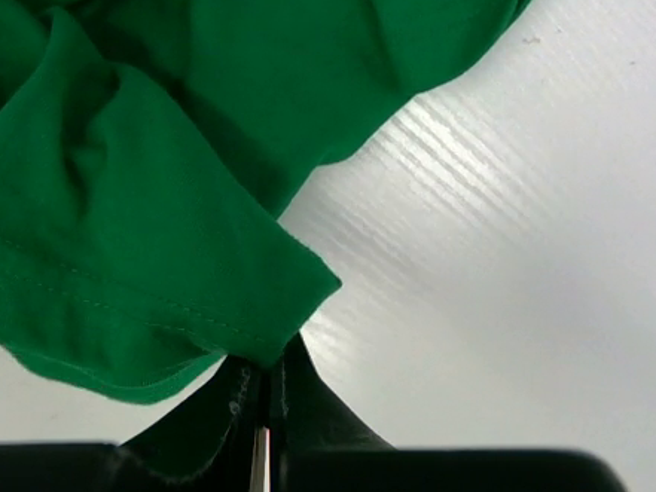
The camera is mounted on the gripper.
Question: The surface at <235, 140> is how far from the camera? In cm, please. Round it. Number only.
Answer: 18

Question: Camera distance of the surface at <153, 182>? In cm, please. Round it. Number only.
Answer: 13

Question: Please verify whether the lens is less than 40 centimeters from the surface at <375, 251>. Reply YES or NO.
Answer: YES

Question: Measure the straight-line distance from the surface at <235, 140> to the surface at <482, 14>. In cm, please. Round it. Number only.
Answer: 8

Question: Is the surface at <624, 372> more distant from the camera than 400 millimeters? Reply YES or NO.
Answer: NO

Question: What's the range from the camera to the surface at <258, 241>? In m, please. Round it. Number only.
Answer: 0.13

